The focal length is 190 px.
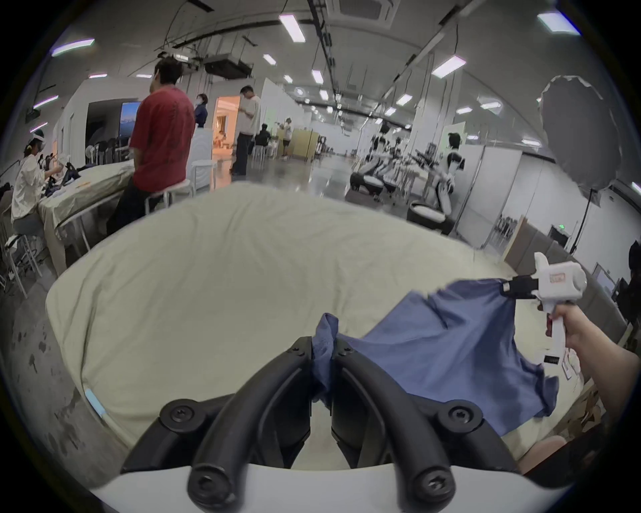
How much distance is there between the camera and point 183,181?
0.961 metres

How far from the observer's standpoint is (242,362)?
224 millimetres

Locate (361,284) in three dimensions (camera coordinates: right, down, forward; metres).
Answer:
(0.094, 0.063, 0.433)

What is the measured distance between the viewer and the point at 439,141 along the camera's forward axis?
4.464m

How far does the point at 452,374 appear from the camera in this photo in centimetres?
20.3

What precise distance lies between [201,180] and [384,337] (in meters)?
2.873

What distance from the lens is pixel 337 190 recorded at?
3.625m

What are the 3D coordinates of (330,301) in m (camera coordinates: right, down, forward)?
(0.018, 0.086, 0.367)

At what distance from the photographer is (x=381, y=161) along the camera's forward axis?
361.2cm

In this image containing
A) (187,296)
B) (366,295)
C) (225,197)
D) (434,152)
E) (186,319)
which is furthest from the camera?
(434,152)

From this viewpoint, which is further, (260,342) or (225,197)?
(225,197)

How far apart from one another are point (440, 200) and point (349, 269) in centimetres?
268.3

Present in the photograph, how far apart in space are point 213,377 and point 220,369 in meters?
0.015

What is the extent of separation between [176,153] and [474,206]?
393.4 centimetres

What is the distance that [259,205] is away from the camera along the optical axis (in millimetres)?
729

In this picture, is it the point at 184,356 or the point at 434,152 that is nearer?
the point at 184,356

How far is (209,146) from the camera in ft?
6.674

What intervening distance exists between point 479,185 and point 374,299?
3572 mm

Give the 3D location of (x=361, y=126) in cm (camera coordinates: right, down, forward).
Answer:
(165.0, -537.6, 646.7)

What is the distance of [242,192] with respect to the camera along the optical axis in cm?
85.8

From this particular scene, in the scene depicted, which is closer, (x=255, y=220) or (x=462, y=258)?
(x=255, y=220)

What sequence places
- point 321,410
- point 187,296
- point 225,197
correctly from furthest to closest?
point 225,197
point 187,296
point 321,410

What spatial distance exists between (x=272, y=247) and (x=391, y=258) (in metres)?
0.364
